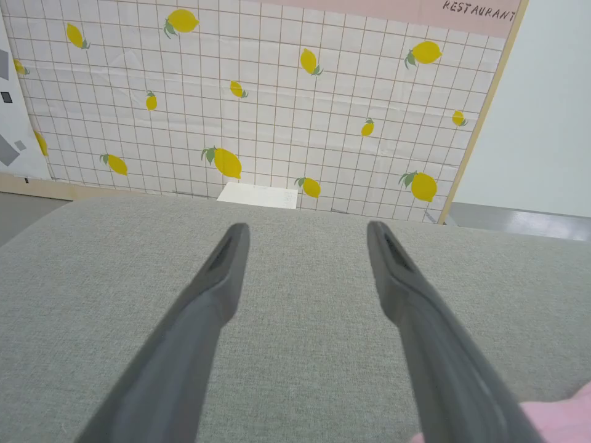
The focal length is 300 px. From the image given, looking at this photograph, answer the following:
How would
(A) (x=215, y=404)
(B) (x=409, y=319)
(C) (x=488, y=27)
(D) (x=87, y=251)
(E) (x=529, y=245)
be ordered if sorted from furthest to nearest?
1. (C) (x=488, y=27)
2. (E) (x=529, y=245)
3. (D) (x=87, y=251)
4. (A) (x=215, y=404)
5. (B) (x=409, y=319)

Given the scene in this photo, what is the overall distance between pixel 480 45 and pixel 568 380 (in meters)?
0.76

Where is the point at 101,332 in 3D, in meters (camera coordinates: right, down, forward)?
(-0.144, 0.082, 0.222)

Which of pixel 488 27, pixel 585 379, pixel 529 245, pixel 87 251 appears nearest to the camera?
pixel 585 379

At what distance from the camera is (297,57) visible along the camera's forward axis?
727mm

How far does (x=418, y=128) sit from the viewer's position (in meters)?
0.80

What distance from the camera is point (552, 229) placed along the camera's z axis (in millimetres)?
1155

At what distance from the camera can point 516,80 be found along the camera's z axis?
34.78 inches

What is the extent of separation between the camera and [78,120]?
0.84 metres

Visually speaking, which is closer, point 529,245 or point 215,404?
point 215,404

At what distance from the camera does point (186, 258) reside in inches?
11.68

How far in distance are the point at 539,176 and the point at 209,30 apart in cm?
117.5

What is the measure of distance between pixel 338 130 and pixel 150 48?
20.61 inches

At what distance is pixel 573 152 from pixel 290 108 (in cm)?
99.6

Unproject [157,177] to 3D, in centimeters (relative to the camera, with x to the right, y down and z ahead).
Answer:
(-43.3, -13.9, 93.0)

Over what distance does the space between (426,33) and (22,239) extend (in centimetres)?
85.2

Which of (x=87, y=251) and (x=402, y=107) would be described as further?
(x=402, y=107)

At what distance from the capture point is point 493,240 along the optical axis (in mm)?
390

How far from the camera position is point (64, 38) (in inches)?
28.30

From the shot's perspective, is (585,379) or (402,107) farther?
(402,107)

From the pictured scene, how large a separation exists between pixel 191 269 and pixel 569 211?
1.43 m

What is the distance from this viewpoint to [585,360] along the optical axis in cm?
23.3

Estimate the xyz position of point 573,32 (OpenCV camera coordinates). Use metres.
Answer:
(0.806, -0.548, 0.805)
